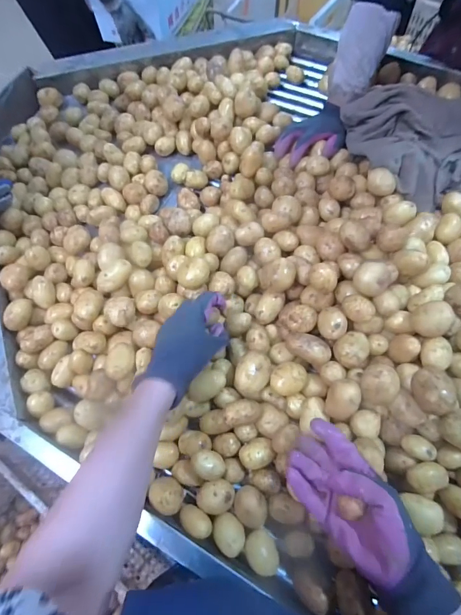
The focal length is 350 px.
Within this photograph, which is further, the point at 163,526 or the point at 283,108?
the point at 283,108

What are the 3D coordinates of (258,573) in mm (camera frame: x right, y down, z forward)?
(33, 315, 414)

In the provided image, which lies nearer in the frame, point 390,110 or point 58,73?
point 390,110

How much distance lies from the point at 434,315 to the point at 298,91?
2.027 ft

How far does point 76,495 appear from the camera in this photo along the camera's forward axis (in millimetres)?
303

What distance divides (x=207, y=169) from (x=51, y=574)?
0.630 meters

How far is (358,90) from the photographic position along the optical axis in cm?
64.4

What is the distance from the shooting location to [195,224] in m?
0.585

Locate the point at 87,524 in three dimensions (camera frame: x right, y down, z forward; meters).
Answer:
(-0.121, 0.183, 0.294)

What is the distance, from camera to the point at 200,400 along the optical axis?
18.94 inches

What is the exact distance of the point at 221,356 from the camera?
52.7 centimetres

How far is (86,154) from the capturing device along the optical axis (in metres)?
0.728

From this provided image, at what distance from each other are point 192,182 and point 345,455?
20.81 inches

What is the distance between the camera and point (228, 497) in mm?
438

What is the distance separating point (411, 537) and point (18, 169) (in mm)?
899

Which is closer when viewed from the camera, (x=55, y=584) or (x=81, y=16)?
(x=55, y=584)

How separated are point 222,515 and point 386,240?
17.14 inches

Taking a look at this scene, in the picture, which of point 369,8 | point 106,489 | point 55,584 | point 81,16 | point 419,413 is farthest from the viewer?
point 81,16

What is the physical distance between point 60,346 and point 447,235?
631 millimetres

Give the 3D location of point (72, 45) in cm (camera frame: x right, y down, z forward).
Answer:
(-59.2, -98.3, 130.9)

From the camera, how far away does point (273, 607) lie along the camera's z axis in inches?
10.52

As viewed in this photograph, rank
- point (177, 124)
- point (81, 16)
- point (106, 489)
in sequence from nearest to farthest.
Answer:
point (106, 489)
point (177, 124)
point (81, 16)

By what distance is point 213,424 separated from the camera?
48.2 centimetres
